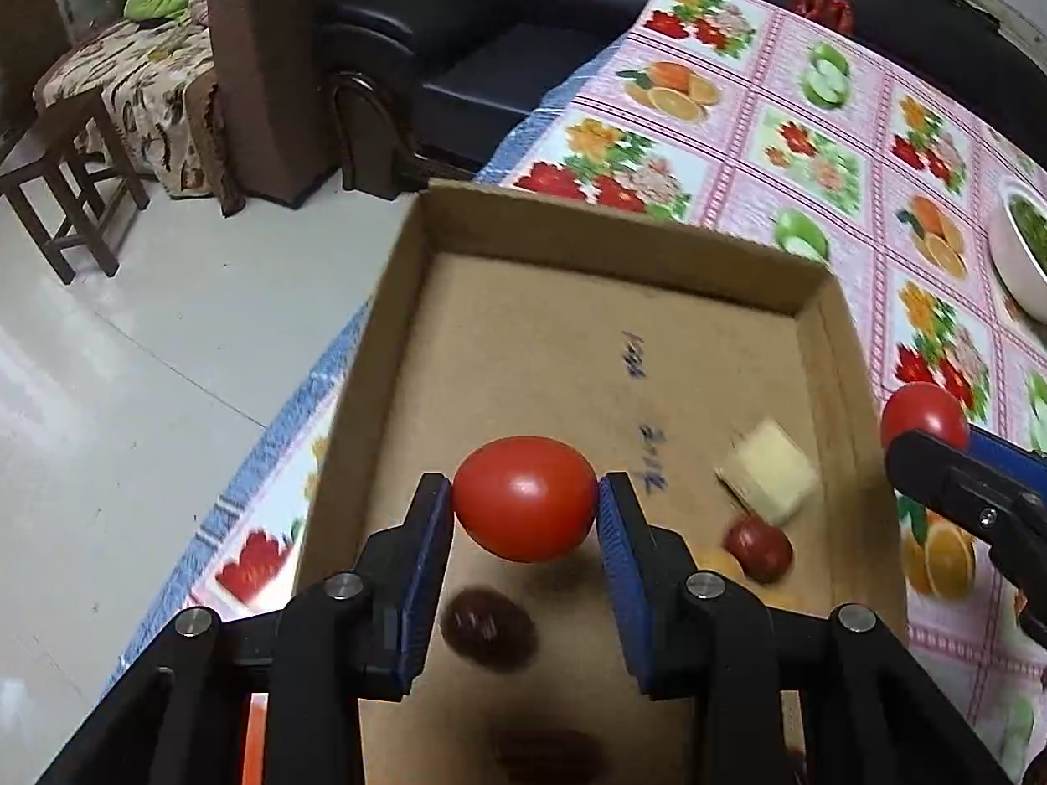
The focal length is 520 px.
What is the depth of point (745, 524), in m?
0.17
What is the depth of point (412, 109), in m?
1.08
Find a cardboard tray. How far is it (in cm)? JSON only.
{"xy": [606, 332], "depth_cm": 22.7}
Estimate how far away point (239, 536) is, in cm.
16.8
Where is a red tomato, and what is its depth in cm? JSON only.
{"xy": [523, 494], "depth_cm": 11.0}
